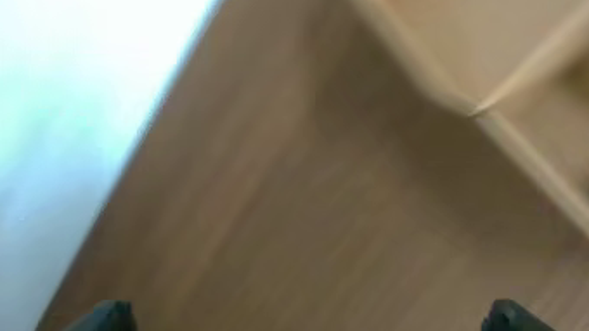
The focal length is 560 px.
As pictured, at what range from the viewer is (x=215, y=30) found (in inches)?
21.40

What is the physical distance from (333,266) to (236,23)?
241 mm

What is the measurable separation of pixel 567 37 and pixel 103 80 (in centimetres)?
39.3

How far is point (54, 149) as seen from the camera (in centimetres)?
53.8

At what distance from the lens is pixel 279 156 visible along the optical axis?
0.51 metres

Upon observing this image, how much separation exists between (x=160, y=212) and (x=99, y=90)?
139 mm

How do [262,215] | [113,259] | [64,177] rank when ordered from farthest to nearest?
[113,259] > [64,177] > [262,215]

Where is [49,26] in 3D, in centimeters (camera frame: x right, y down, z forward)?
(-19.5, -11.1, 44.7)

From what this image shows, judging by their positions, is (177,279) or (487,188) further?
(177,279)

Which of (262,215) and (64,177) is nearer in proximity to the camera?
(262,215)

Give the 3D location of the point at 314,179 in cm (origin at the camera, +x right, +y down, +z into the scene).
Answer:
(1.8, 1.1, 48.9)

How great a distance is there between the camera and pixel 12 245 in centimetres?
58.7

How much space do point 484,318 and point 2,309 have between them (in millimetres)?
516

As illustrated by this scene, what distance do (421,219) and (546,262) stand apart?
0.09 metres

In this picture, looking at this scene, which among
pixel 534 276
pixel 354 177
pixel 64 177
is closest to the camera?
pixel 534 276

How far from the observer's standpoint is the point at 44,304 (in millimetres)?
689

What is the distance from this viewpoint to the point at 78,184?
59.4cm

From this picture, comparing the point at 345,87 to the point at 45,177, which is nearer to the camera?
the point at 345,87

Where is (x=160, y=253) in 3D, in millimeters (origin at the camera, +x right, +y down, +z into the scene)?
(-137, 90, 589)

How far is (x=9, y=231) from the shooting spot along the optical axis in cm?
57.0

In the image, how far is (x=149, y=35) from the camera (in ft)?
1.72

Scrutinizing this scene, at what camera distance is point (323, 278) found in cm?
48.7

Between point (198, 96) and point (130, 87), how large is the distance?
6.5 centimetres
